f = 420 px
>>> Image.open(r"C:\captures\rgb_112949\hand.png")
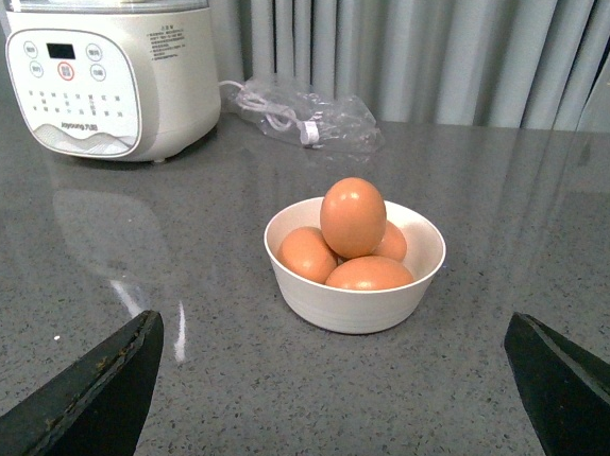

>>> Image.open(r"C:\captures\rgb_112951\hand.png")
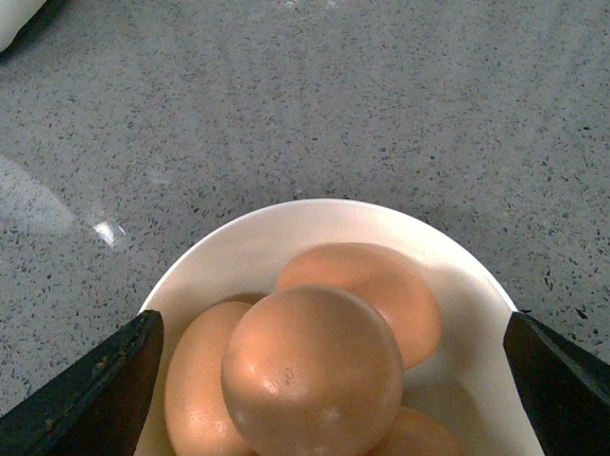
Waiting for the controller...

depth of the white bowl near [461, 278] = 12.7 cm
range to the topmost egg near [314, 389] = 8.2 cm
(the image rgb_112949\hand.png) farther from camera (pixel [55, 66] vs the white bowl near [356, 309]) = Pixel [55, 66]
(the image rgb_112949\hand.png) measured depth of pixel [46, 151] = 52.5 cm
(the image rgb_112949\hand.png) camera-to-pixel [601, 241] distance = 36.7 cm
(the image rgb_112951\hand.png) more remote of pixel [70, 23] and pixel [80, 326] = Pixel [70, 23]
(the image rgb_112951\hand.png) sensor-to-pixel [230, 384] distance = 9.0 cm
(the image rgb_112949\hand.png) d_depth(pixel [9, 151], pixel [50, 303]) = 24.2 cm
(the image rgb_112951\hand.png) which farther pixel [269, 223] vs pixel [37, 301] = Pixel [37, 301]
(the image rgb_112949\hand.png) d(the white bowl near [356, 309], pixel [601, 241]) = 26.0 cm
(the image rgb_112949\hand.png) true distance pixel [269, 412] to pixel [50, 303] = 17.5 cm
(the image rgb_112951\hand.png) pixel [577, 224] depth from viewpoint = 18.2 cm
